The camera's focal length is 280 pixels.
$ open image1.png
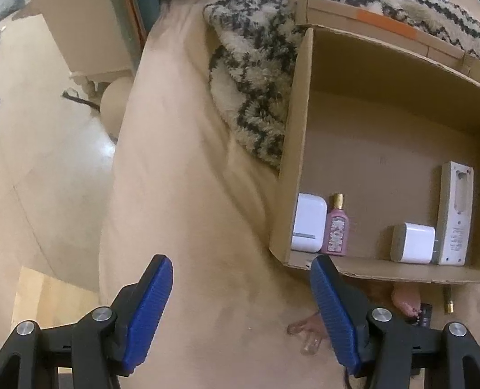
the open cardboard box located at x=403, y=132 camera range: 28.0 cm.
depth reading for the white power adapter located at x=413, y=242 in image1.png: 24.3 cm.
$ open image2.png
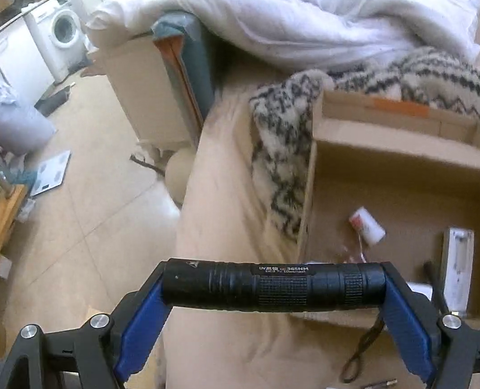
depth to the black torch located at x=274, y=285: 9.4 cm.
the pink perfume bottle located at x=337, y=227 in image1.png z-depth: 25.9 cm.
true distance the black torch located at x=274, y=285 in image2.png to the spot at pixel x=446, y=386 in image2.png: 6.6 cm.
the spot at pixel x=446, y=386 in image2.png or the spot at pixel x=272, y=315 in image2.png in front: The spot at pixel x=446, y=386 in image2.png.
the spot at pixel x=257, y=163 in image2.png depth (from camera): 43.4 cm.
